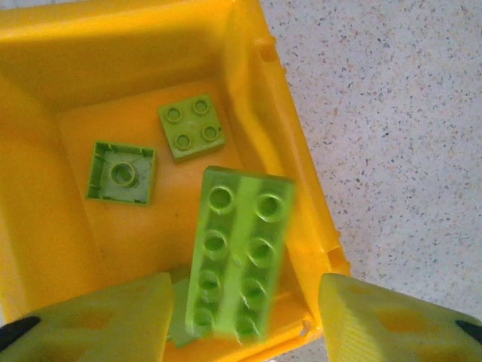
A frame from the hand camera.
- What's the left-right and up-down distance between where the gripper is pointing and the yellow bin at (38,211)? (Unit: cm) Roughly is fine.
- Translate 9 cm left and 1 cm up.
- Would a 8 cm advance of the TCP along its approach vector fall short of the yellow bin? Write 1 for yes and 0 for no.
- 0
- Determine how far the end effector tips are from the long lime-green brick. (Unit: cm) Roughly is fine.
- Approximately 1 cm.
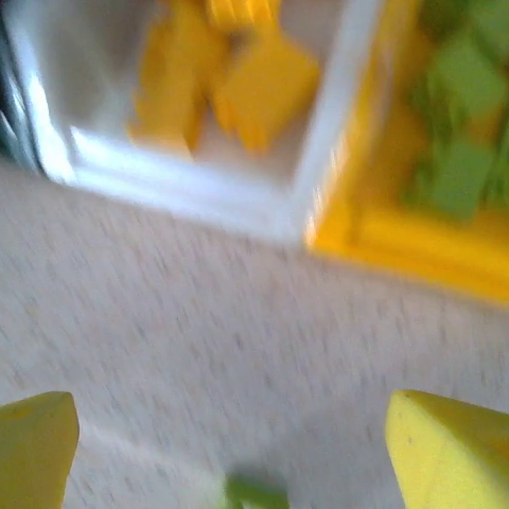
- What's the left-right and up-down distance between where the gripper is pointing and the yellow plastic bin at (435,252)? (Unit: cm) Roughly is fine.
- Translate 8 cm right and 0 cm up.
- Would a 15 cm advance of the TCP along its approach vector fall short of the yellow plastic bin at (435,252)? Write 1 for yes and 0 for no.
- 0
